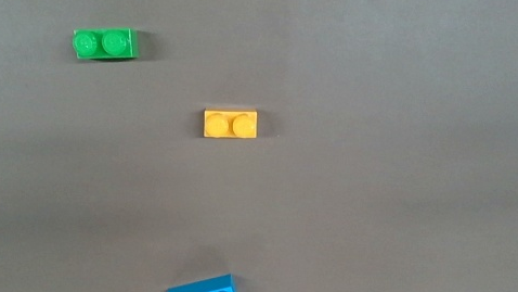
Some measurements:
* **the green brick span:** 6.8 centimetres
